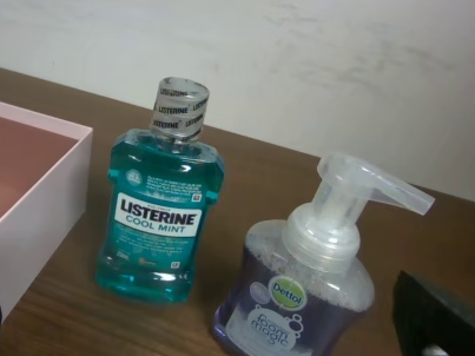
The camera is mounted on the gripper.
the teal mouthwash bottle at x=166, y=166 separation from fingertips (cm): 15
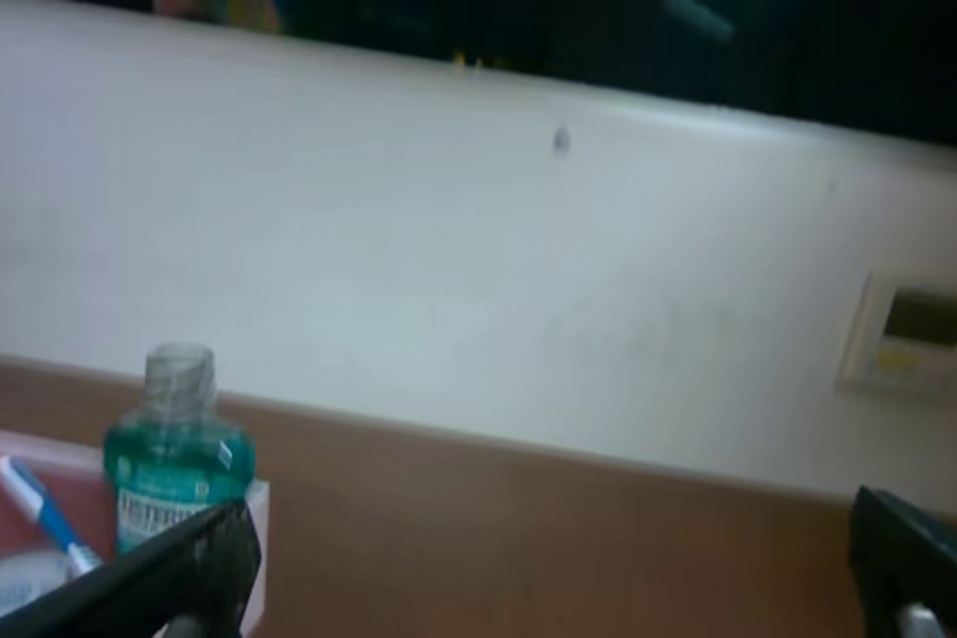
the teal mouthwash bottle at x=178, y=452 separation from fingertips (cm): 28
